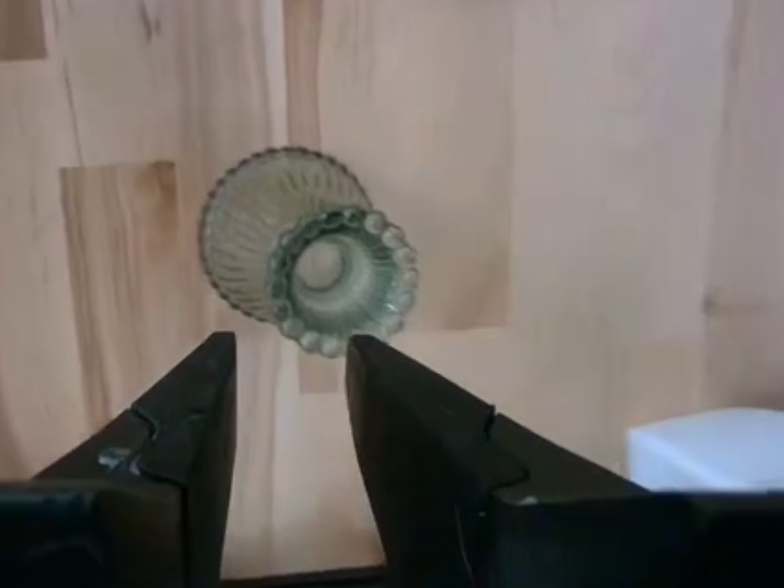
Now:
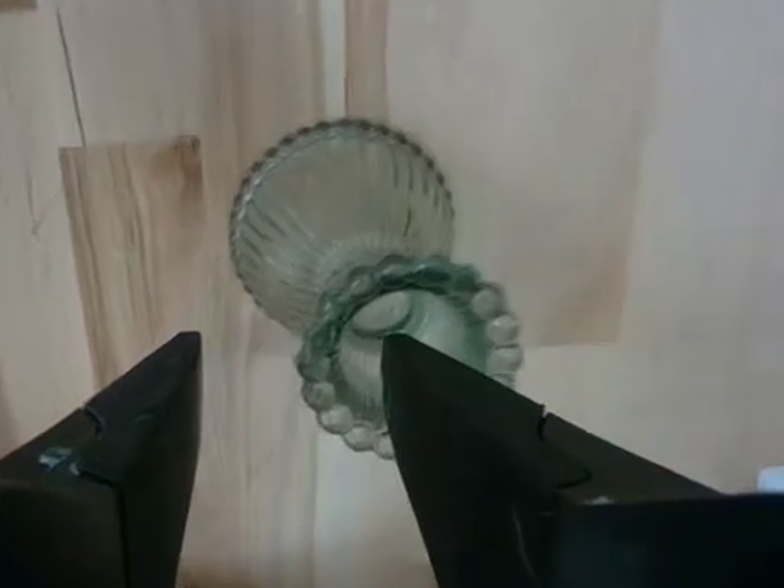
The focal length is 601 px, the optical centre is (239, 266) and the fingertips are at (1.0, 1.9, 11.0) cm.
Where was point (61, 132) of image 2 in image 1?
[63, 155]
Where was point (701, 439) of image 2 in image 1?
[577, 404]
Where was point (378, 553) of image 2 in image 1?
[328, 526]
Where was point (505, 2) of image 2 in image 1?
[404, 60]
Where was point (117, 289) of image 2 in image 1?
[104, 285]
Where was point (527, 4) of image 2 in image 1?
[420, 61]
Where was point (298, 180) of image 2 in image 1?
[253, 190]
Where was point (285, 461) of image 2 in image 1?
[247, 437]
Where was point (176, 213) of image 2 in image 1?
[155, 221]
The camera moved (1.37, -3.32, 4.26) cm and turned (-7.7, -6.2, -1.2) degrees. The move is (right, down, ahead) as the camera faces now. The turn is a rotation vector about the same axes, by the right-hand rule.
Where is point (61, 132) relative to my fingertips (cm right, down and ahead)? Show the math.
Match in image 1: (63, 155)
Lens distortion: small
Corrected for the turn = (63, 155) rotated by (7.7, 6.2, 1.2) degrees = (130, 70)
Disparity in x = 130 - 61 = 69 px
Pixels from centre = 130 - 239 = -109 px
Depth = (focal length × move right - pixels from centre × move ahead) / disparity = (601 × 1.37 - (-109) × 4.26) / 69 = (823.37 - (-464.34)) / 69 = 1287.71 / 69 = 18.7 cm
Right of the camera = (x - centre x) × depth / focal length = (61 - 239) × 18.7 / 601 = -5.5 cm
Down from the camera = (y - centre y) × depth / focal length = (132 - 266) × 18.7 / 601 = -4.2 cm
Offset = (right, down, depth) - fingertips = (-5.5, -4.2, 18.7) - (1.0, 1.9, 11.0) = (-6.5, -6.1, 7.7) cm
Would the fingertips close on that exact spot? no
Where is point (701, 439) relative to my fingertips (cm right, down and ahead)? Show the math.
Match in image 1: (577, 404)
Lens distortion: small
Corrected for the turn = (577, 404) rotated by (7.7, 6.2, 1.2) degrees = (657, 336)
Disparity in y = 336 - 439 = -103 px
Pixels from centre = 336 - 266 = 70 px
Depth = (focal length × move down - pixels from centre × move ahead) / disparity = (601 × (-3.32) - 70 × 4.26) / (-103) = (-1995.32 - 298.2) / (-103) = -2293.52 / (-103) = 22.3 cm
Right of the camera ≈ 17.4 cm
Down from the camera ≈ 6.5 cm
Offset = (right, down, depth) - fingertips = (17.4, 6.5, 22.3) - (1.0, 1.9, 11.0) = (16.4, 4.6, 11.3) cm
Would the fingertips close on that exact spot? no
